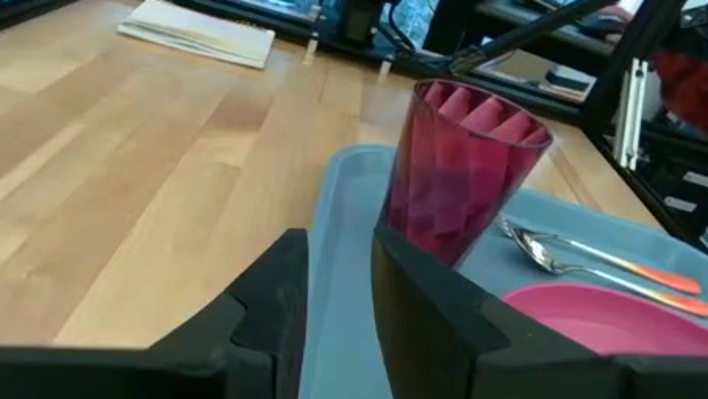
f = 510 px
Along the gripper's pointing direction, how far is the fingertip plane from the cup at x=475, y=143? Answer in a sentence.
To be level with the cup at x=475, y=143, the gripper must still advance 185 mm.

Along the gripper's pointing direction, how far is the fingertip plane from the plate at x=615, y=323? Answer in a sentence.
To be level with the plate at x=615, y=323, the gripper must still advance 175 mm.

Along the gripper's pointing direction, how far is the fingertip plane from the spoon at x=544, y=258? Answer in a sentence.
To be level with the spoon at x=544, y=258, the gripper must still advance 250 mm.

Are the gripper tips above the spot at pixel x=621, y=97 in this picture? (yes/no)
No.

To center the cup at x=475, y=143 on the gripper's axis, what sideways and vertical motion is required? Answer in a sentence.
The sideways and vertical offset from the gripper's axis to the cup at x=475, y=143 is 97 mm to the right and 33 mm down.

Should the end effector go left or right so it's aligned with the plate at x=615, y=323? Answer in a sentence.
To reach the plate at x=615, y=323, the hand has to go right.

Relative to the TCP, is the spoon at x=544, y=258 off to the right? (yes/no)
Yes.

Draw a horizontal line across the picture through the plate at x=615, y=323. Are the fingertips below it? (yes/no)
No.

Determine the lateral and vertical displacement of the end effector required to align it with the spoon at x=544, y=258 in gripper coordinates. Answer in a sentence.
In the end effector's frame, pointing the fingers straight at the spoon at x=544, y=258 calls for a shift of 188 mm to the right and 149 mm down.

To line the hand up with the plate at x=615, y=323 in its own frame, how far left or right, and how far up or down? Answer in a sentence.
To line the gripper up with the plate at x=615, y=323 in its own frame, it should move 200 mm to the right and 153 mm down.

